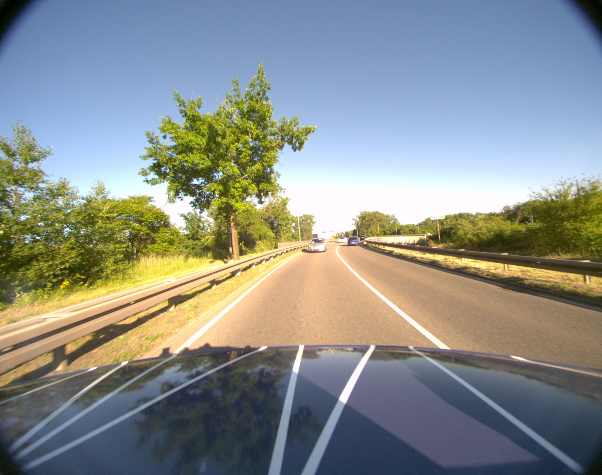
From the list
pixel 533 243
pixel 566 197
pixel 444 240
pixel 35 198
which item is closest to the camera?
pixel 35 198

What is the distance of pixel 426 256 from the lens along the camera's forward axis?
12587mm

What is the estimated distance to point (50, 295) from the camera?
24.8 feet

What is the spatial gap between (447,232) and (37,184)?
21.7 metres

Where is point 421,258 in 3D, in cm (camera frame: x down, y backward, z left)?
(107, -1192, -672)

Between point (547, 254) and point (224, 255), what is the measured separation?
58.1 ft

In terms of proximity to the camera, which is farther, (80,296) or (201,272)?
(201,272)

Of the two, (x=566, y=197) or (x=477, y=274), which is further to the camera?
(x=566, y=197)

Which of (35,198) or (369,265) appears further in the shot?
(369,265)

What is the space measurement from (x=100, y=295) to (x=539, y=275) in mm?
14662

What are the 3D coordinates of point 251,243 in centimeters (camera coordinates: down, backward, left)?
(40, -2102, 507)

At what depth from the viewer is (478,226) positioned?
14285 millimetres

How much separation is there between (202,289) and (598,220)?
1341 centimetres

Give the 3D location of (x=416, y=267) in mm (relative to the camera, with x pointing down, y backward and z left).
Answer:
(1349, -10160, -5478)

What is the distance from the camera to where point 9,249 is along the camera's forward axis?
676cm

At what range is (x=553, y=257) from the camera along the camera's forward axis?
859cm

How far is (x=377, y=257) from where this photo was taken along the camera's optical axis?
1499 centimetres

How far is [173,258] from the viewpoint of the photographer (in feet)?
55.3

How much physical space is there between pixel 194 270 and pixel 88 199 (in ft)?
19.9

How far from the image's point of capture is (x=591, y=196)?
24.8 feet

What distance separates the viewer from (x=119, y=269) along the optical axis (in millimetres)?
10531

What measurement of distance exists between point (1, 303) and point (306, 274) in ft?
33.4

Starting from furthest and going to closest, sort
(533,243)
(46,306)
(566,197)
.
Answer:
(533,243), (566,197), (46,306)
